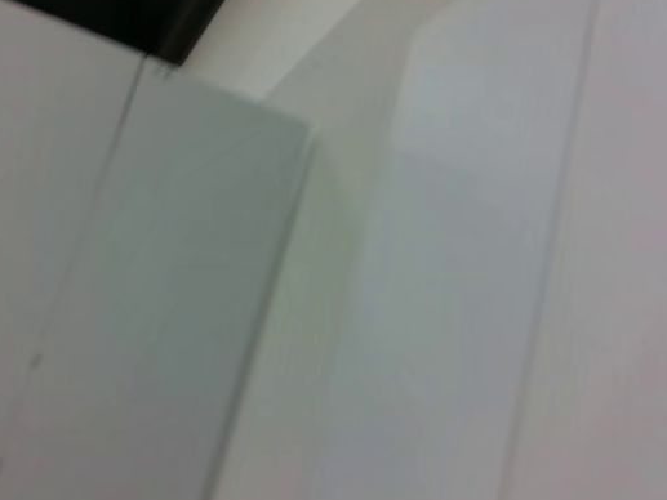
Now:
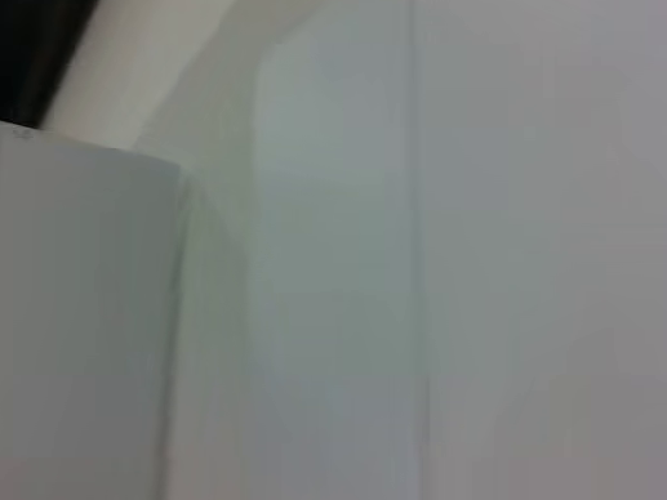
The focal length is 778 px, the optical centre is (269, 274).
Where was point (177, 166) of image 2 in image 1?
[307, 126]
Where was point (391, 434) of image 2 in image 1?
[491, 431]
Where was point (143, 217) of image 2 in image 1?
[266, 171]
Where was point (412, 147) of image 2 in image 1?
[568, 138]
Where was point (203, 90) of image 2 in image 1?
[347, 53]
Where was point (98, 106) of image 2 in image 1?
[237, 56]
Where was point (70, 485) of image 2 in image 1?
[154, 417]
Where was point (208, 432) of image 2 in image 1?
[295, 393]
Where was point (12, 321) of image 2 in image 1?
[125, 251]
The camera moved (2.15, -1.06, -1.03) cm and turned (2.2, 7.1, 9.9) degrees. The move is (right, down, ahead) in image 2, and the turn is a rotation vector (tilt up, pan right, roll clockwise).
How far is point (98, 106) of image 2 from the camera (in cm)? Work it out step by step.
In image 1: (237, 56)
Lens distortion: small
With the camera's turn undone = (237, 56) rotated by (-2.2, -7.1, -9.9) degrees = (106, 102)
Parallax in x = 106 − 98 = 8 px, too small to triangulate
Estimated depth ≈ 238.1 cm
